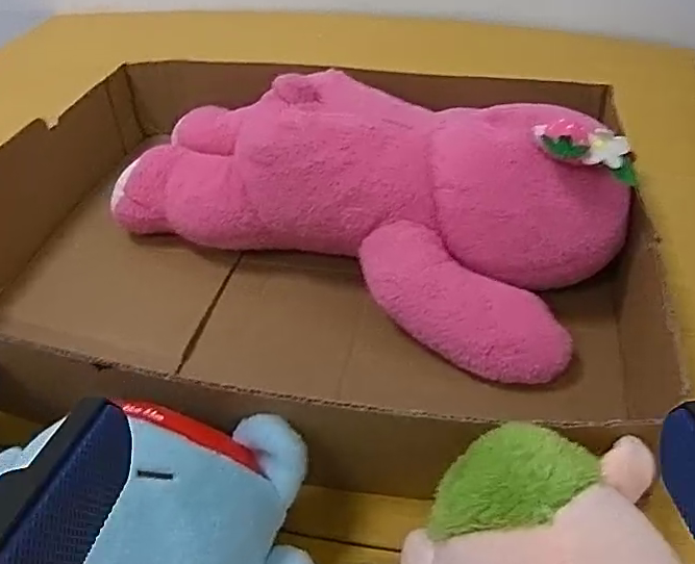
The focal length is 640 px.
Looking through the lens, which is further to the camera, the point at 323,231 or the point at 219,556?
the point at 323,231

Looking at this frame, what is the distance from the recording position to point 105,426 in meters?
0.097

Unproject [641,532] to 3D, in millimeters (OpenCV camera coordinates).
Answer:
(95, 86, 187)

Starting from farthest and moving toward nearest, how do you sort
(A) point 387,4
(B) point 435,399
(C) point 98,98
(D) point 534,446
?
(A) point 387,4, (C) point 98,98, (B) point 435,399, (D) point 534,446

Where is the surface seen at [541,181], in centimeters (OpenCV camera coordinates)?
(11.0, -5.6, 35.1)

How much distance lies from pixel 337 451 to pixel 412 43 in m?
0.642

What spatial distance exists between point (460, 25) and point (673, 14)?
0.316m

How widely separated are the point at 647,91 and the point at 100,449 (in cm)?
74.6

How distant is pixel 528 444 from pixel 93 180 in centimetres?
46.2

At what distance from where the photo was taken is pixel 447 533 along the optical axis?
0.204m

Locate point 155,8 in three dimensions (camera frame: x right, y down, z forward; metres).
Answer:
(-0.322, -0.439, 0.950)

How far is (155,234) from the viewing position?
1.570 feet

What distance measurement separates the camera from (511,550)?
0.609 ft

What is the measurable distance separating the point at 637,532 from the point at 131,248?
0.399 m

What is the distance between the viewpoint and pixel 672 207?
495mm

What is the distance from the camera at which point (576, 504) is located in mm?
189

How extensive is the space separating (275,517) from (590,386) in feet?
0.666

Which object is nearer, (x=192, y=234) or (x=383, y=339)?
(x=383, y=339)

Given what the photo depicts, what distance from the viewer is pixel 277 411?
0.278 metres

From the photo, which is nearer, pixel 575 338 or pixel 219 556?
pixel 219 556

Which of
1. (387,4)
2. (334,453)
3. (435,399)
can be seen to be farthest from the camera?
(387,4)

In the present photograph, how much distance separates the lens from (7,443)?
1.115ft

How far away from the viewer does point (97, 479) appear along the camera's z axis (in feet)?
0.303
